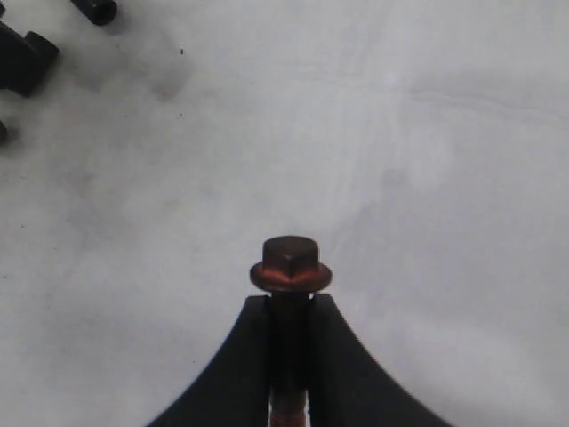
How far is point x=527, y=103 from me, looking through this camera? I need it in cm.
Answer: around 24.2 cm
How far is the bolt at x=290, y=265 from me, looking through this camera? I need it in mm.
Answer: around 96 mm
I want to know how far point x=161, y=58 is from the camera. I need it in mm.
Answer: around 246 mm
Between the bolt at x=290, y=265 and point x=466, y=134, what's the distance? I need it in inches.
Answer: around 7.1 in
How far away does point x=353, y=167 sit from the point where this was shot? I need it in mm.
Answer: around 239 mm
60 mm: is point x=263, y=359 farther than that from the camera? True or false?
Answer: true
